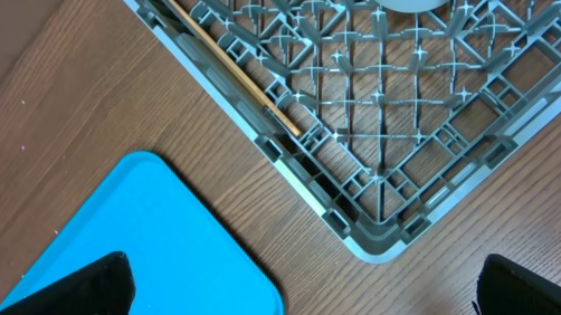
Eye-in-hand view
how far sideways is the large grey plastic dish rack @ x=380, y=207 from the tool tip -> Laterally, the large grey plastic dish rack lies away from the gripper tips by 8.2 centimetres to the right.
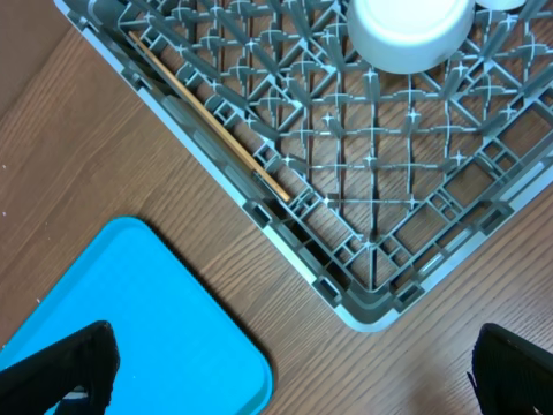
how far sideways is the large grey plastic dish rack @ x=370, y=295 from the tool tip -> Laterally, the large grey plastic dish rack lies away from the gripper tips by 7.8 centimetres to the right.
